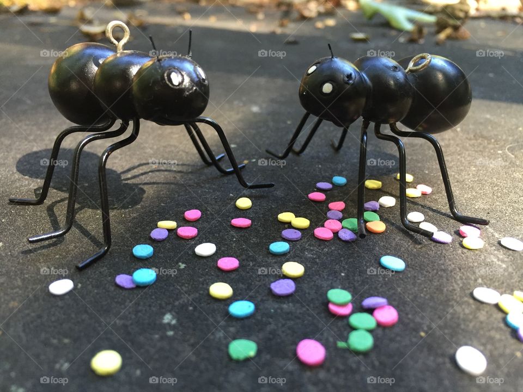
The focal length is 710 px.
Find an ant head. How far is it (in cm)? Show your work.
Position in the image: (334, 90)
Edge pixels: (306, 69), (362, 111)
Size in the image = √((362 - 306)² + (111 - 69)²) = 70 px
Real size ≈ 1.8 cm
Distance from the camera = focal length × real size / size in the image = 710 × 1.8 / 70 = 18.3 cm
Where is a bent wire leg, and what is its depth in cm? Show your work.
Position in the image: (105, 194)
Edge pixels: (86, 267), (133, 120)
Size in the image = √((133 - 86)² + (267 - 120)²) = 154 px
Real size ≈ 4.0 cm
Distance from the camera = focal length × real size / size in the image = 710 × 4.0 / 154 = 18.4 cm
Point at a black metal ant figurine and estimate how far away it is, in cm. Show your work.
Position in the image: (125, 99)
Edge pixels: (9, 199), (194, 62)
Size in the image = √((194 - 9)² + (199 - 62)²) = 230 px
Real size ≈ 6.0 cm
Distance from the camera = focal length × real size / size in the image = 710 × 6.0 / 230 = 18.5 cm
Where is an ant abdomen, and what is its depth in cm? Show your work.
Position in the image: (78, 83)
Edge pixels: (76, 123), (80, 43)
Size in the image = √((80 - 76)² + (123 - 43)²) = 80 px
Real size ≈ 2.2 cm
Distance from the camera = focal length × real size / size in the image = 710 × 2.2 / 80 = 19.5 cm
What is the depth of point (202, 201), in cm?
20.8
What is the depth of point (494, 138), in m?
0.253
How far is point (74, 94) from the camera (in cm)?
19.3
